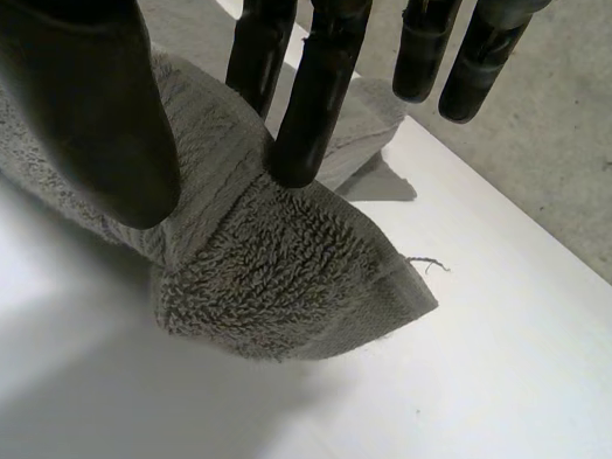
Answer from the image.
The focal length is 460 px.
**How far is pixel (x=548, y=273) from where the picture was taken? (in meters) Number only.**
0.522

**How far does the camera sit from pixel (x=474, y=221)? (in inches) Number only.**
20.3

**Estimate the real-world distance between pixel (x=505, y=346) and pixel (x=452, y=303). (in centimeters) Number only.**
5.3

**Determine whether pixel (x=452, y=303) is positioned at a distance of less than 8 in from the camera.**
No

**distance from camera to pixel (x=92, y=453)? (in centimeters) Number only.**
17.8

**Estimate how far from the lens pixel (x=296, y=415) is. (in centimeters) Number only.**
23.4

